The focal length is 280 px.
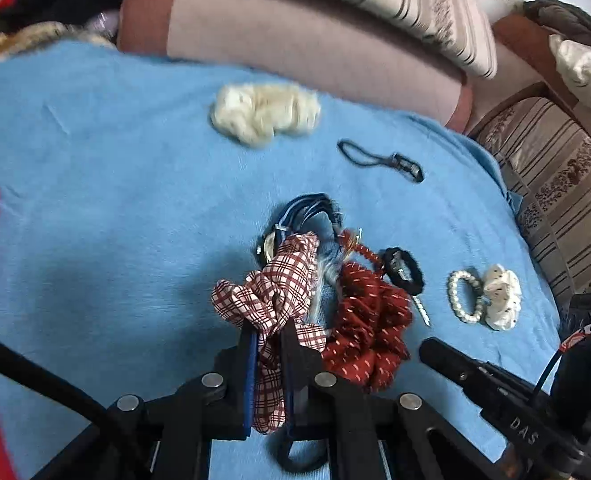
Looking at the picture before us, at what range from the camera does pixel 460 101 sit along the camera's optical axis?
1.695 feet

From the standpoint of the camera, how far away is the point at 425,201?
0.341 m

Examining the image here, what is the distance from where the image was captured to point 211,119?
26.5 centimetres

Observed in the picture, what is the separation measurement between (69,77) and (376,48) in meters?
0.500

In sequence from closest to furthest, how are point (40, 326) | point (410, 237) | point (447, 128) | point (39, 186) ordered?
point (40, 326), point (39, 186), point (410, 237), point (447, 128)

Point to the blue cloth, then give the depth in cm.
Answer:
(115, 179), 18.6 cm

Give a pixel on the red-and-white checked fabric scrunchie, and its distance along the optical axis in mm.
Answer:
[272,296], 107 mm

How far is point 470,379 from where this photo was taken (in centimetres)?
12.6

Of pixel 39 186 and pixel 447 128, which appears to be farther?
pixel 447 128

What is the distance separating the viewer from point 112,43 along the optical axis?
0.302 m

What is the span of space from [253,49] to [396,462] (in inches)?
19.61

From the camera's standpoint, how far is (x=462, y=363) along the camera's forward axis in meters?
0.138

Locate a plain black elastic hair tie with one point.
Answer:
(301, 452)

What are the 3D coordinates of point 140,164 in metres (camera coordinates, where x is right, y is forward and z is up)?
(-0.131, 0.202, 0.067)

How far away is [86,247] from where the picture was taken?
0.150 m

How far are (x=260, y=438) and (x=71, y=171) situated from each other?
0.828 feet

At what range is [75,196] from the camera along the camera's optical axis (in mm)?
163

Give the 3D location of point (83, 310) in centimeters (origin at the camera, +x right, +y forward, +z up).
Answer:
(-13.2, 13.0, -4.3)

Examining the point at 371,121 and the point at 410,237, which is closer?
the point at 410,237

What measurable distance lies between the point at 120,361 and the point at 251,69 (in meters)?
0.449
